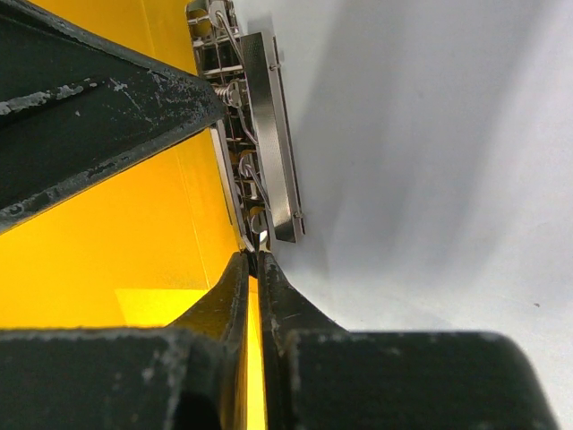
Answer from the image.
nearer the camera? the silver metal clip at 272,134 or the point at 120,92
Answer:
The point at 120,92.
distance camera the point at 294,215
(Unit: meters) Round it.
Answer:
0.14 meters.
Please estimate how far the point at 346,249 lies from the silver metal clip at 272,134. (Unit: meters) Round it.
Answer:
0.05 meters.
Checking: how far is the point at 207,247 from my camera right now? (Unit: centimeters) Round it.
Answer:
17 centimeters.
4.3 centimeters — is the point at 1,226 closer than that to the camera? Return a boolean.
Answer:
False
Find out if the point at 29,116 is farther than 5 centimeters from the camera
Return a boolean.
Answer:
True
